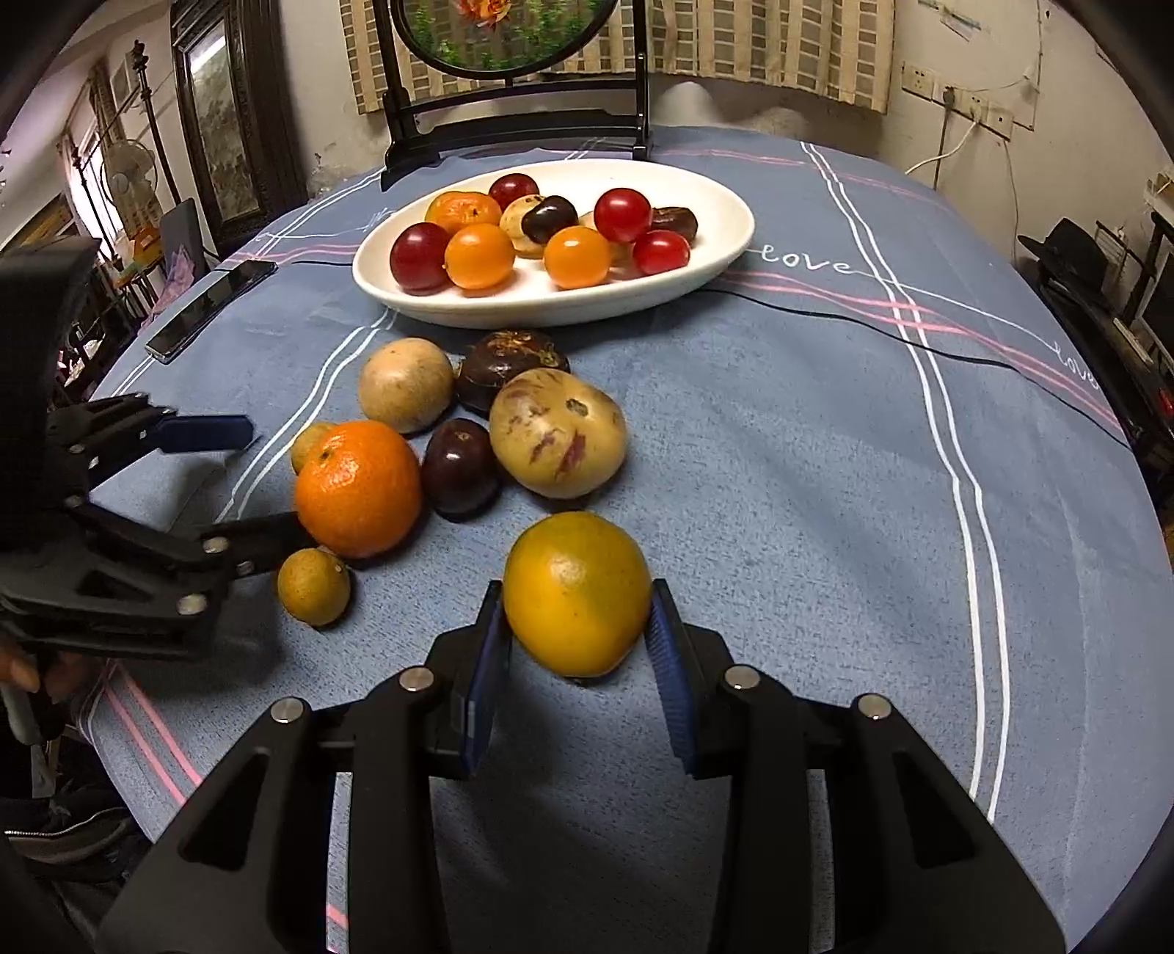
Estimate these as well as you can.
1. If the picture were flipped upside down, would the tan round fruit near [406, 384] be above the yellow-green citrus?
no
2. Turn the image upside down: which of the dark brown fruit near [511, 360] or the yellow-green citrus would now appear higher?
the yellow-green citrus
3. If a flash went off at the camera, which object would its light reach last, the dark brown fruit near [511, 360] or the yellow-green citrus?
the dark brown fruit
